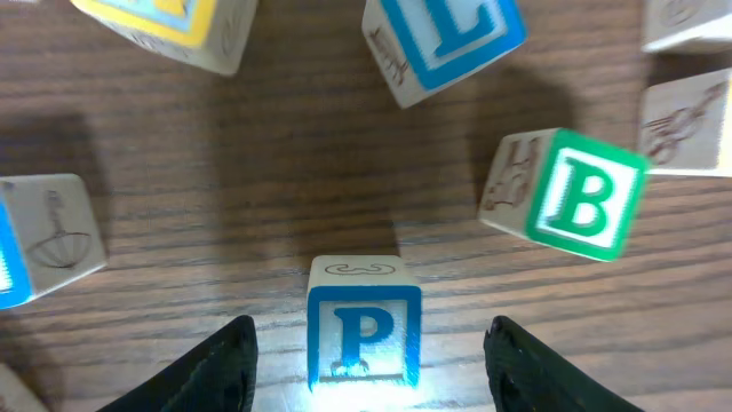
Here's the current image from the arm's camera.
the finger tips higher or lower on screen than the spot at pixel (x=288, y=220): Lower.
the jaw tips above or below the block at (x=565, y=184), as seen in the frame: Below.
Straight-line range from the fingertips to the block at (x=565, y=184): 2.6 in.
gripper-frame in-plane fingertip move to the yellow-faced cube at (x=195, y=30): Left 1.5 in; up 2.8 in.
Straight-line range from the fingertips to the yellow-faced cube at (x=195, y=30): 3.3 in.
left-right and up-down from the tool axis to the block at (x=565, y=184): Right 2.1 in; up 1.4 in.
